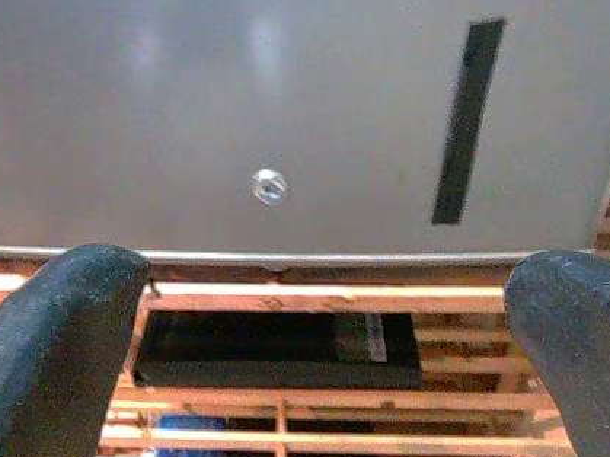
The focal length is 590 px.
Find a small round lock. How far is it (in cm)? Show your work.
Pixel: (270, 184)
Endpoints: (252, 178), (284, 195)
Span in pixels = √((284 − 252)² + (195 − 178)²) = 36 px
Physical span ≈ 2.0 cm
Distance from the camera = focal length × physical span ÷ span in pixels = 590 × 2.0 ÷ 36 = 32.8 cm
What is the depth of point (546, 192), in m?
0.33
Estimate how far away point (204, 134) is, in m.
0.31
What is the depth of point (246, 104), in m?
0.30
